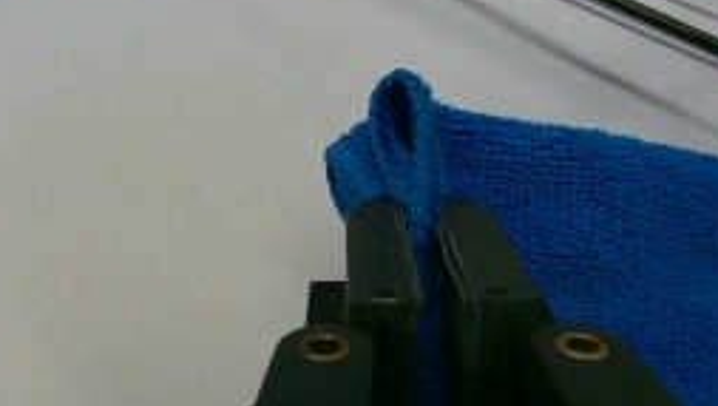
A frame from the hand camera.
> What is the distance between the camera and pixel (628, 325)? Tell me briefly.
Looking through the camera, pixel (628, 325) is about 11.6 cm away.
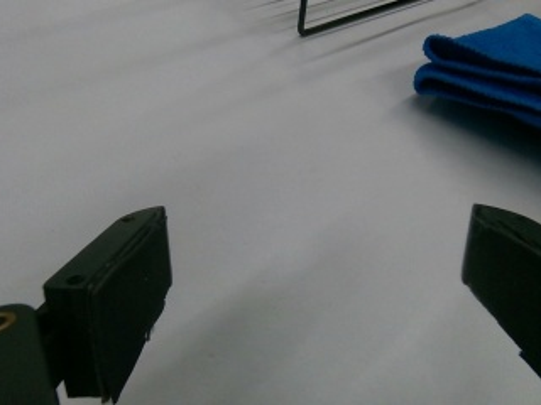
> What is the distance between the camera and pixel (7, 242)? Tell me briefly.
Looking through the camera, pixel (7, 242) is about 14.6 cm away.
